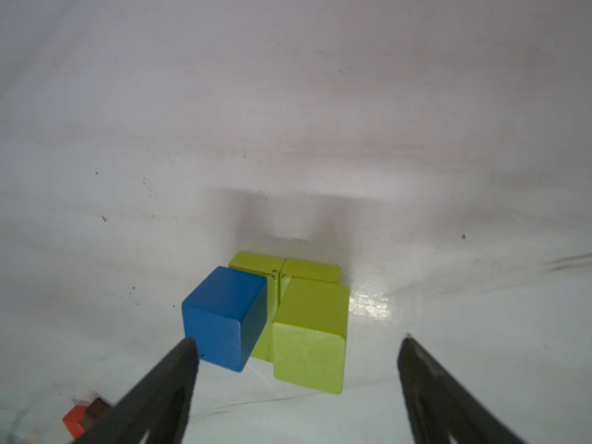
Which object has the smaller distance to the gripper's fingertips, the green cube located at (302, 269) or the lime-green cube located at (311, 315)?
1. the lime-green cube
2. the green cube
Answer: 1.
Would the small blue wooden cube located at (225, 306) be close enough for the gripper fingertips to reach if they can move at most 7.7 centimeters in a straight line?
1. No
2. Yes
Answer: 2.
